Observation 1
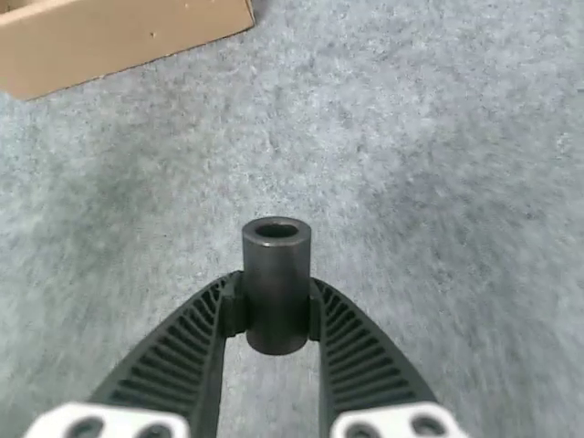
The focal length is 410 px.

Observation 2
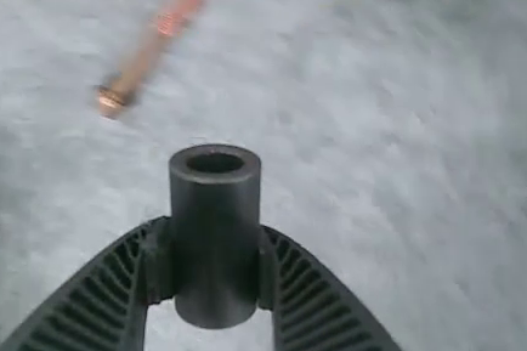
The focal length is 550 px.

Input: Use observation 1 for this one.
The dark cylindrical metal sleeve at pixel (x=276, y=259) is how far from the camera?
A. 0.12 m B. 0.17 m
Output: A
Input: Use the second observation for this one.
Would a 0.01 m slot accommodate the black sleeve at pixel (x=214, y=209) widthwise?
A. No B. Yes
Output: A
